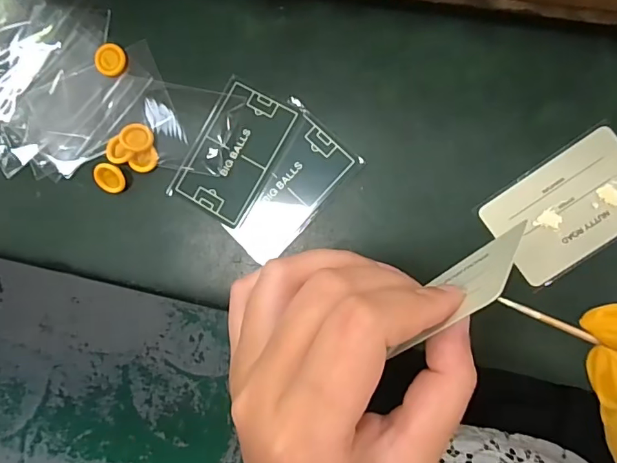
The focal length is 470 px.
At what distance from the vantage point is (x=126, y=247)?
1.015 feet

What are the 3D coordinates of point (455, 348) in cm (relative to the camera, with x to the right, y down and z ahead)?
(5.1, 4.0, 16.1)

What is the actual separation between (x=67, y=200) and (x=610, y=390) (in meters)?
0.316

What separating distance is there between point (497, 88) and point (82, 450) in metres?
1.233

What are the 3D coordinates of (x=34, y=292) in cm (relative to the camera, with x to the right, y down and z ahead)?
(-67.7, 15.1, 115.0)

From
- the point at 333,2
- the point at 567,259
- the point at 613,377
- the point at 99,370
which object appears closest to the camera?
the point at 613,377

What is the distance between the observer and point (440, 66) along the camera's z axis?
282mm

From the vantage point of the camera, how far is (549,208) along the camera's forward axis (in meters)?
0.266

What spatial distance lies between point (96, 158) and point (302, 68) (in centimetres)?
15.0

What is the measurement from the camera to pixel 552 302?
26.6 centimetres

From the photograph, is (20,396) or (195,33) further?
(20,396)

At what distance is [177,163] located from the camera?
30.1 centimetres

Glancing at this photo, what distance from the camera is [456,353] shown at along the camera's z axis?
0.161m

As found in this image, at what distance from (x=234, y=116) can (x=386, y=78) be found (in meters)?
0.096

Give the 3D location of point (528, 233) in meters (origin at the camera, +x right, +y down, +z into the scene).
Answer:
(0.125, 0.001, 0.268)

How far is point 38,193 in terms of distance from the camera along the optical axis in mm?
318

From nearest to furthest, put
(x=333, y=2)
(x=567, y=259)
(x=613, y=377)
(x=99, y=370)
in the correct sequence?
(x=613, y=377)
(x=567, y=259)
(x=333, y=2)
(x=99, y=370)

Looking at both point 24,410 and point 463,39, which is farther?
point 24,410

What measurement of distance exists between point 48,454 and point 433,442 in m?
1.288

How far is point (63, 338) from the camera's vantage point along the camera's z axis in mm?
1140

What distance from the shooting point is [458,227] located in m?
0.275

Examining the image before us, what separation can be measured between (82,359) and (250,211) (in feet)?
3.398

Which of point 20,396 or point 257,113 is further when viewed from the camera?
point 20,396
